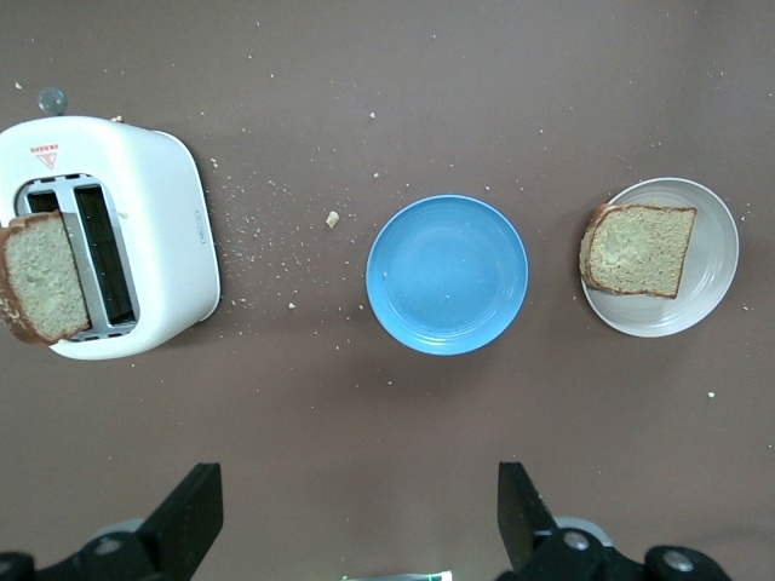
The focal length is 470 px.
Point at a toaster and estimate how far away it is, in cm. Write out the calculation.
Position in the image: (122, 182)
Edges: (82, 116), (132, 354)
Size in the image = √((132 - 82)² + (354 - 116)²) = 243 px
Actual size ≈ 21.6 cm
Depth = focal length × actual size / size in the image = 470 × 21.6 / 243 = 41.8 cm
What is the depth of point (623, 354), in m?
0.621
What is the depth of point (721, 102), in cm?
55.7
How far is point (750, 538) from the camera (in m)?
0.681
